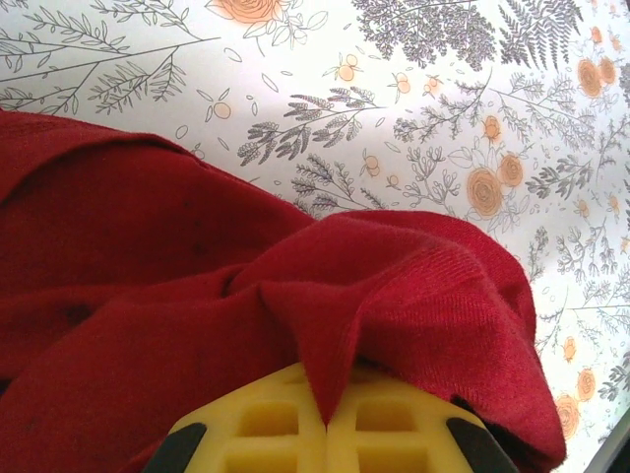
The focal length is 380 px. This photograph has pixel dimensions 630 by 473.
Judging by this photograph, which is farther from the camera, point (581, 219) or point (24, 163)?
point (581, 219)

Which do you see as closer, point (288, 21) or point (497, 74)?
point (288, 21)

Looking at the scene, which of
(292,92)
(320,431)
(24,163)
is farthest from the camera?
(292,92)

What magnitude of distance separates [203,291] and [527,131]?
311mm

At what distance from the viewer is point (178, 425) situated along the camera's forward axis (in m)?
0.064

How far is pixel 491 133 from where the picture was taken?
310 mm

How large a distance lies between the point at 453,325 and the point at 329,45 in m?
0.217

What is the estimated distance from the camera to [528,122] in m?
0.334

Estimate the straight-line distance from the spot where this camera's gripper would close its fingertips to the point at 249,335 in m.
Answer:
0.035

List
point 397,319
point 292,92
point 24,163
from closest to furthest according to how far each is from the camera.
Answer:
point 397,319
point 24,163
point 292,92

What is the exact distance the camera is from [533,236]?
322 mm

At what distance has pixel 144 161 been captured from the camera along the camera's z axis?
0.544 feet

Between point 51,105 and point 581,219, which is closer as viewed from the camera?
point 51,105

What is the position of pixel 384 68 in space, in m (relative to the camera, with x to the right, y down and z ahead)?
(0.046, -0.116, 0.263)

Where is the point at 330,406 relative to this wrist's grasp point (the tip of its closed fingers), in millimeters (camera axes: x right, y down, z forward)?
(0, -5, -26)

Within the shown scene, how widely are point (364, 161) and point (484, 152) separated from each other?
118mm

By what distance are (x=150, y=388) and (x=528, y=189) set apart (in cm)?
32.0

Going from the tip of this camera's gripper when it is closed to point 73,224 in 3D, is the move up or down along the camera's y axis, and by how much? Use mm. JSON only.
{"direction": "up", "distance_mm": 40}

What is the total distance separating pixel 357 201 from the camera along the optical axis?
243 mm

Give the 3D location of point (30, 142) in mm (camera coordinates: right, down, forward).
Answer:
(-115, -38, 151)

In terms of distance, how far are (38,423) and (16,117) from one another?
0.121 meters

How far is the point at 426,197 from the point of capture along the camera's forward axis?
27.0cm

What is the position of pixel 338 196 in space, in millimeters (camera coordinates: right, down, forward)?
(12, -25, 236)

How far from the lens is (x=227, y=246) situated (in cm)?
18.9

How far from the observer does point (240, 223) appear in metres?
0.188

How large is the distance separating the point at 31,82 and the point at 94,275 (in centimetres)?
9.0

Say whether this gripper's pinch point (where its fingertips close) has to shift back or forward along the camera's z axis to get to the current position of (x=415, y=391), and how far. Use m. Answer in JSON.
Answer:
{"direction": "back", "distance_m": 0.021}
